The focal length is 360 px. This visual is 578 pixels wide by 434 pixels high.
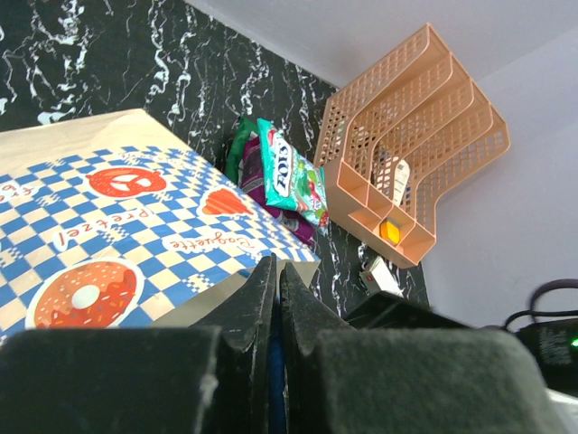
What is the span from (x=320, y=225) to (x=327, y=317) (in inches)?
18.16

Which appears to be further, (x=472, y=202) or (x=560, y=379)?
(x=472, y=202)

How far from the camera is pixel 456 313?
859 millimetres

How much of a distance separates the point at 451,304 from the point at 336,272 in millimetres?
372

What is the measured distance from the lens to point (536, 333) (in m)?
0.269

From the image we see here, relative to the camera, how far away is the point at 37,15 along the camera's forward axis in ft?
1.577

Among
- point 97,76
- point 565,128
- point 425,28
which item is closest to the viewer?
point 97,76

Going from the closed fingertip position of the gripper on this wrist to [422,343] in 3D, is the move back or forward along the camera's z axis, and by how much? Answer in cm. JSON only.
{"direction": "back", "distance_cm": 11.7}

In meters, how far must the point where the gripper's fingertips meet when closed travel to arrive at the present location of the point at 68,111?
0.457

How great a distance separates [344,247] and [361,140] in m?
0.270

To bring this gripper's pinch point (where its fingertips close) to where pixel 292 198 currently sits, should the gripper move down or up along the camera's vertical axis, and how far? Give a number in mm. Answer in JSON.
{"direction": "up", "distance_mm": 48}

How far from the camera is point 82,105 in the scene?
1.582 ft

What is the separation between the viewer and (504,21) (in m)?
0.784

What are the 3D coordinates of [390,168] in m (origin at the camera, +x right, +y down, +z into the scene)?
(0.246, -0.116, 0.803)

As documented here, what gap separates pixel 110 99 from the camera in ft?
1.678

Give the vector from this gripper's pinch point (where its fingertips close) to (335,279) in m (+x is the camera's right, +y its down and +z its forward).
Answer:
(0.106, 0.099, 0.545)

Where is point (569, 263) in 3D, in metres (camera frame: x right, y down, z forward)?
(0.584, 0.089, 0.709)

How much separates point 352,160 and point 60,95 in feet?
1.892

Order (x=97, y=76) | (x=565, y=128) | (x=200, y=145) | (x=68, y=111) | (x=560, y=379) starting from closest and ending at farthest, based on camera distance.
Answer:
(x=560, y=379) → (x=68, y=111) → (x=97, y=76) → (x=200, y=145) → (x=565, y=128)

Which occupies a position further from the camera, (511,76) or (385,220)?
(511,76)

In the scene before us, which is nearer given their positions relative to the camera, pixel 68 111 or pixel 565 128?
pixel 68 111

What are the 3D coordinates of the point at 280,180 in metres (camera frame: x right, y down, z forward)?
(-0.003, -0.054, 0.489)

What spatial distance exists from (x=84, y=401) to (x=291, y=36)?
0.872 metres

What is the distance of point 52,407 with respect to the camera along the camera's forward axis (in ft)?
0.095

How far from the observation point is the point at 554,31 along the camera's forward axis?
0.804 meters

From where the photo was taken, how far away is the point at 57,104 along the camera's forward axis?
46.1 centimetres

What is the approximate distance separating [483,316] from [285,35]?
784mm
